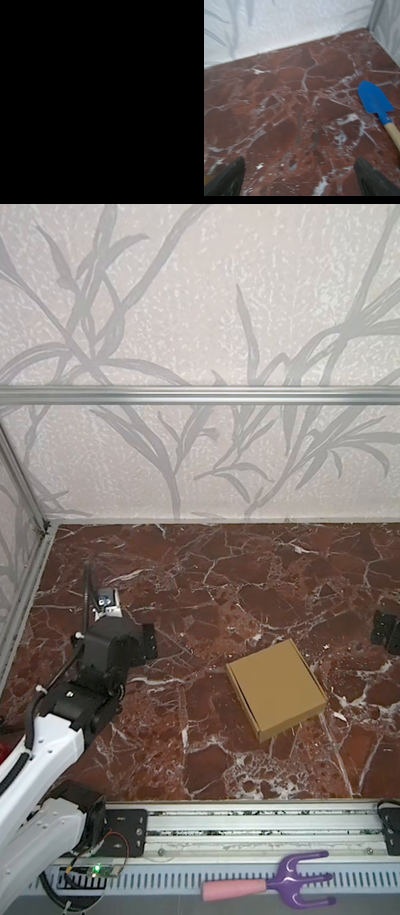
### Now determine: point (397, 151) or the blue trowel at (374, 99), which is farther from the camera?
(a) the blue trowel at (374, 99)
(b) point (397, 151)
(a) the blue trowel at (374, 99)

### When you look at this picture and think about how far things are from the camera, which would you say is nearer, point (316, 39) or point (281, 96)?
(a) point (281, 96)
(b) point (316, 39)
(a) point (281, 96)

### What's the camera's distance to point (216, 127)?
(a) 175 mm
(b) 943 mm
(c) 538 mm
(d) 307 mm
(d) 307 mm

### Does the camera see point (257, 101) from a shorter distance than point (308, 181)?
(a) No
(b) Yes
(a) No

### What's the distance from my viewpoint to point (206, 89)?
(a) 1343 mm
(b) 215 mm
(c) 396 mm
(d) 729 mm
(c) 396 mm

